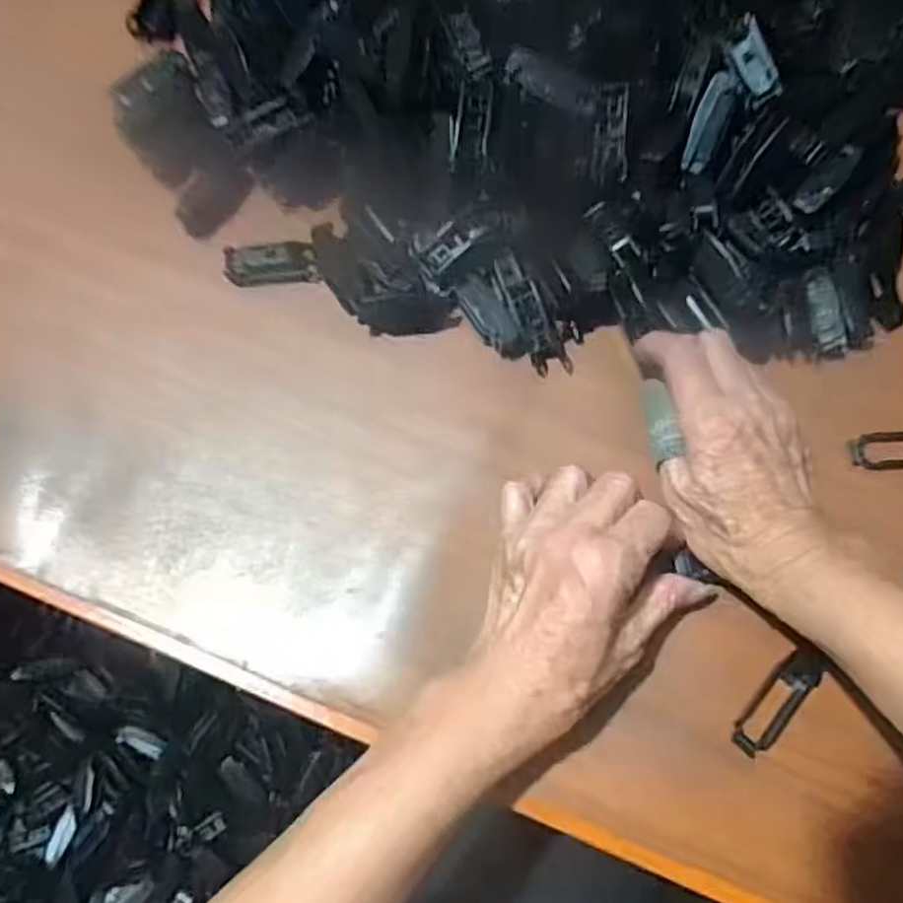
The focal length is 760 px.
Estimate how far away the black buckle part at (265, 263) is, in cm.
41.2
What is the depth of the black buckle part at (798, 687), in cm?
36.7
